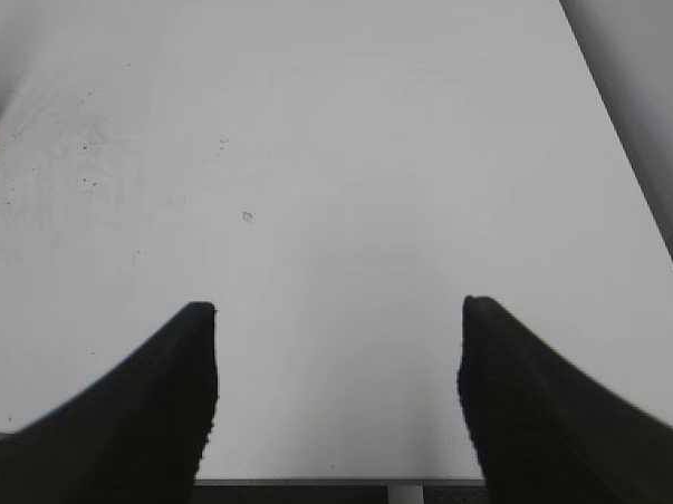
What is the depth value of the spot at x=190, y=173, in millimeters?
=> Approximately 436 mm.
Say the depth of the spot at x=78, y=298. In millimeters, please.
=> Looks like 371 mm.
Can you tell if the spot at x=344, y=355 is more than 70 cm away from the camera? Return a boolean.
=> False
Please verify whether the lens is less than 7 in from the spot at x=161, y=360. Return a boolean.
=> True
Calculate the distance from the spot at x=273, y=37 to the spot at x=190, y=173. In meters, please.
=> They're about 0.191 m apart.
